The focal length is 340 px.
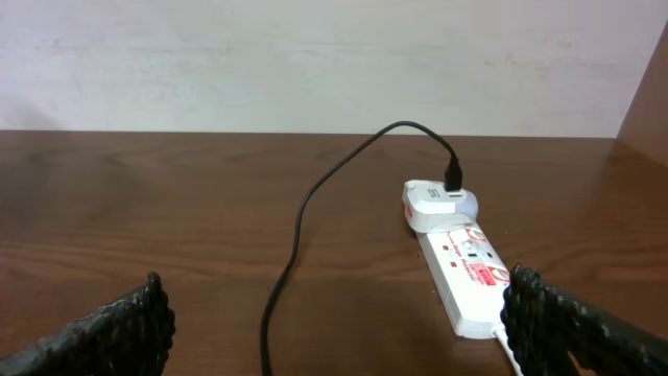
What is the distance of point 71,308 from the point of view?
0.291 m

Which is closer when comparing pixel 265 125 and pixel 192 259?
pixel 192 259

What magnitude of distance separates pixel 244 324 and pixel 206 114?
42.7 centimetres

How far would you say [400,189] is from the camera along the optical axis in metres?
0.465

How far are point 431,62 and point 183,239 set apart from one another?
0.463 m

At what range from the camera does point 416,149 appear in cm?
57.4

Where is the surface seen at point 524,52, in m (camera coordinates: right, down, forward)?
(0.319, -0.221, 0.554)

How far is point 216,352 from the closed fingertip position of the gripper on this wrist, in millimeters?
209

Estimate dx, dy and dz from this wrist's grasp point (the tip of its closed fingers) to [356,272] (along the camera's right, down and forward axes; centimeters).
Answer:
(2.5, 4.9, 23.9)

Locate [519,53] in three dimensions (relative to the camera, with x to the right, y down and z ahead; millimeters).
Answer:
(311, -219, 555)

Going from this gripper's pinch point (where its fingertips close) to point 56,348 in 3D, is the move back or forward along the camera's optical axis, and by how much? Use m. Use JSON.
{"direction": "back", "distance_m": 0.032}

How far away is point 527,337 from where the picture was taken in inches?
3.15

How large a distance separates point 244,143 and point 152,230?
24.1 centimetres

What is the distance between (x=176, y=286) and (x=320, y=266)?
0.447 ft

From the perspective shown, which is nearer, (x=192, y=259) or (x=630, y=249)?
(x=192, y=259)

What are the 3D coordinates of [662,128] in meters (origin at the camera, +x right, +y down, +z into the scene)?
(0.539, -0.094, 0.547)

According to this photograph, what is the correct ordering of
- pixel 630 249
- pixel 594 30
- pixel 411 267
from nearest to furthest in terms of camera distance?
1. pixel 411 267
2. pixel 630 249
3. pixel 594 30

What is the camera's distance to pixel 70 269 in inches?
12.93

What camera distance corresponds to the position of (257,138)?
0.600 meters

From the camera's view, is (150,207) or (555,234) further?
(150,207)

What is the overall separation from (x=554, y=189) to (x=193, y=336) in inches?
19.10

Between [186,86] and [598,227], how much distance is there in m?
0.630

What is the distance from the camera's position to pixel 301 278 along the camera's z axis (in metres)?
0.326

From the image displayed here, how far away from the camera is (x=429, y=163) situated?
21.00 inches

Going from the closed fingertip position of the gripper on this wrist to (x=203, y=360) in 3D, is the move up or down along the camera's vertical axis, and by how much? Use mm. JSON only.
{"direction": "down", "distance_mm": 97}

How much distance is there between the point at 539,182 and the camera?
1.604 ft

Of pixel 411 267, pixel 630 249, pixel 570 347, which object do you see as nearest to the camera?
pixel 570 347
